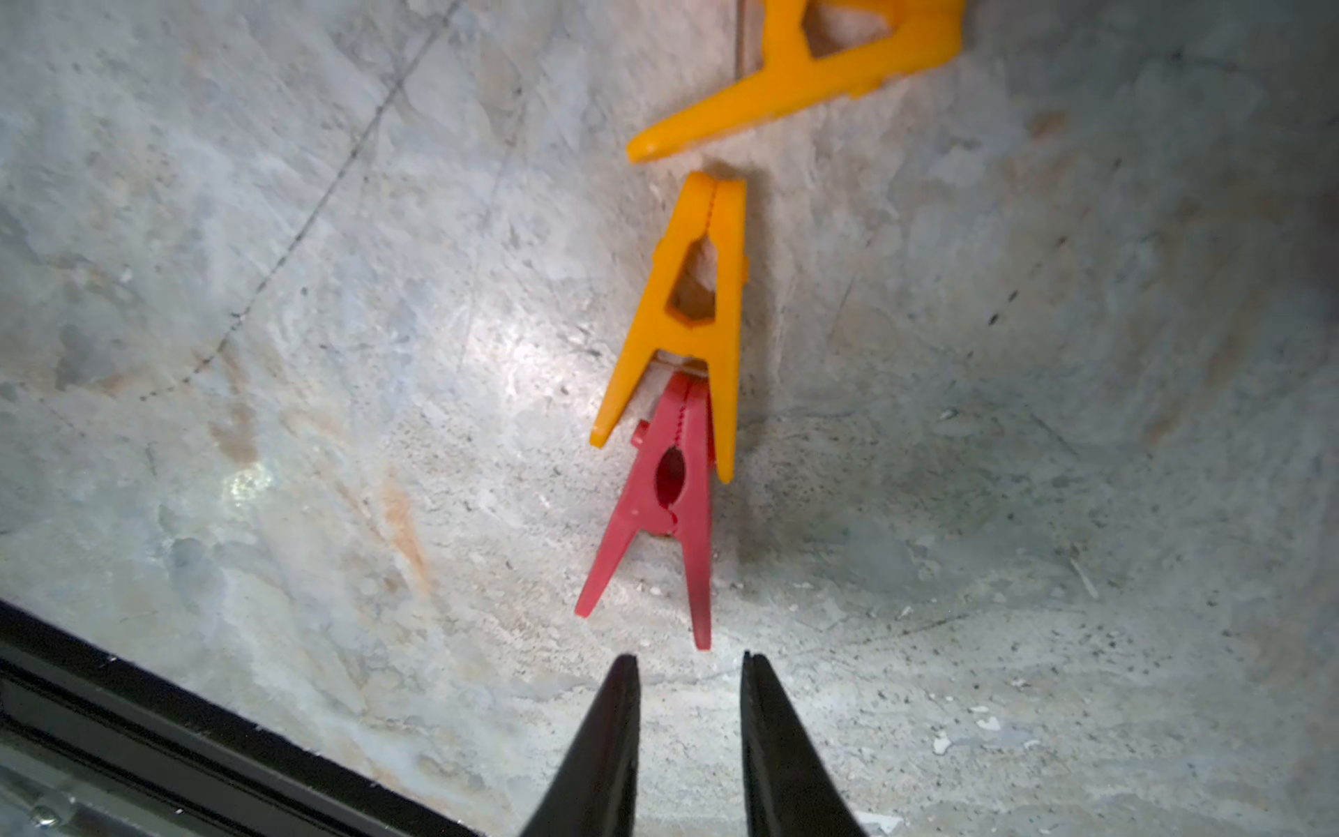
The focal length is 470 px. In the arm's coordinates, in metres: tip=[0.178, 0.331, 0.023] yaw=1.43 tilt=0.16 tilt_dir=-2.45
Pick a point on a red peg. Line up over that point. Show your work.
Red peg: at (667, 492)
Going straight down, the gripper lands at: (688, 612)
Error right in the picture ~ -0.003 m
Error up in the picture ~ 0.036 m
Picture right, in the arm's axes = (cos(yaw), sin(yaw)) = (cos(1.43), sin(1.43)) = (0.140, 0.990)
Picture up, in the arm's axes = (-sin(yaw), cos(yaw)) = (-0.990, 0.140)
Move = error right * picture right + error up * picture up = -0.003 * (0.140, 0.990) + 0.036 * (-0.990, 0.140) = (-0.036, 0.002) m
New position = tip + move = (0.178, 0.331) + (-0.036, 0.002) = (0.142, 0.333) m
Length of the move = sqrt((-0.036)**2 + 0.002**2) = 0.036 m
Lined up before the move (within 0.02 m)? 0.036 >= 0.02, so no
